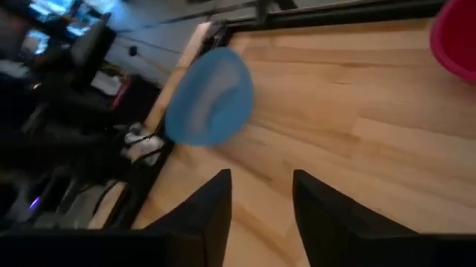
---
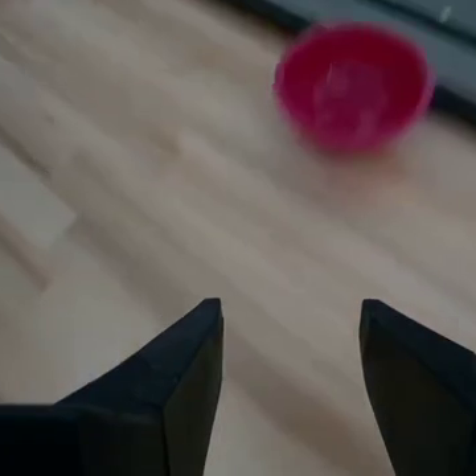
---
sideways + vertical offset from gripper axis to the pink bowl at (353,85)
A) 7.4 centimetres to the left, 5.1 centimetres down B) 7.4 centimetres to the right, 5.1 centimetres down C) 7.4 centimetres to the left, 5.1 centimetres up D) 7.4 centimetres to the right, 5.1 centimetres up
D
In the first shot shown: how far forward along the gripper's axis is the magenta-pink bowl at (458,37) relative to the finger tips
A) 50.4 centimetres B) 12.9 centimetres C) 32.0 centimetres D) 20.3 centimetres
B
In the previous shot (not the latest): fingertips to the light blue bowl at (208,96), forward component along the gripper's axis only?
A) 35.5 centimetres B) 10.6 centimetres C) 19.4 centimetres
A
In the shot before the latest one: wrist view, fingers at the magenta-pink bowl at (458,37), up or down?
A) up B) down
A
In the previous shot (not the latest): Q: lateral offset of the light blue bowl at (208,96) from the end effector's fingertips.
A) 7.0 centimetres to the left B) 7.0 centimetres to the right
A
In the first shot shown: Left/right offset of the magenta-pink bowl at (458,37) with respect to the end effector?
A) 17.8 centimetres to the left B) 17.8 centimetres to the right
B
